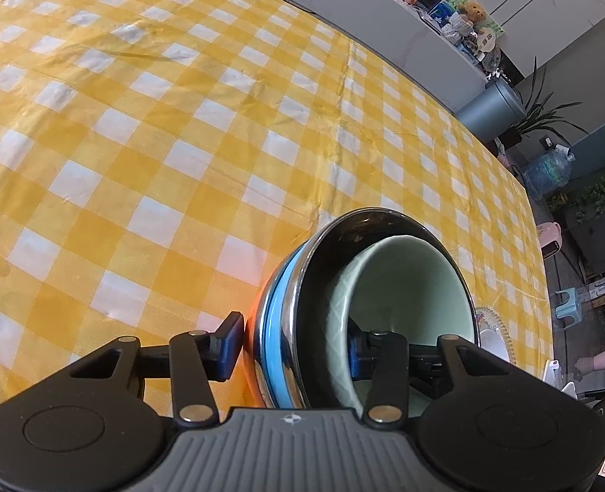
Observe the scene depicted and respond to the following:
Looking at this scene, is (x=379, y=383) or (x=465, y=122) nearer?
(x=379, y=383)

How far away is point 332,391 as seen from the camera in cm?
10.4

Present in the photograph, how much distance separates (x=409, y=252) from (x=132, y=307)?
155mm

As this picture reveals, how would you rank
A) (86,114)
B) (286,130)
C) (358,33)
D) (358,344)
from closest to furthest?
(358,344) < (86,114) < (286,130) < (358,33)

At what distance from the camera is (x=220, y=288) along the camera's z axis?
19.9 cm

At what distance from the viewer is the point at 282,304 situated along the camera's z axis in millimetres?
118

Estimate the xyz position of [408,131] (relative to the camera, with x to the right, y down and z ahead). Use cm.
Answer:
(14.4, -15.4, 40.0)

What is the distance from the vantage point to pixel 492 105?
1356mm

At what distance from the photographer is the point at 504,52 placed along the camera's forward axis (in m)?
1.41

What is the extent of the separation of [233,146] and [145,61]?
0.400 ft

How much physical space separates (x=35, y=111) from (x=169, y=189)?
13.3 cm

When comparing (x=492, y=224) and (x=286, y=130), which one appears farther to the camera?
(x=492, y=224)

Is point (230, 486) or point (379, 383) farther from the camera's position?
point (379, 383)

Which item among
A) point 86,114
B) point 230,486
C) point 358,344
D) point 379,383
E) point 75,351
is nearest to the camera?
point 230,486

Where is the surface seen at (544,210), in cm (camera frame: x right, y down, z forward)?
(202.5, -29.0, 212.1)

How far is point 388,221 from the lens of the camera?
0.514 ft

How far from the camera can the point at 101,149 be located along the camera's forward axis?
7.35 inches

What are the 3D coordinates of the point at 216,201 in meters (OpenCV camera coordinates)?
(-0.060, -0.031, 0.219)

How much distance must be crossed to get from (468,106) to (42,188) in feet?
6.18

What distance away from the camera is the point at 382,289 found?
0.560ft

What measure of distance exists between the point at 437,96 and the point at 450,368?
6.227ft

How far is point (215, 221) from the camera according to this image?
8.44 inches

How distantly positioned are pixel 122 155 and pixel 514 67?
2211 millimetres
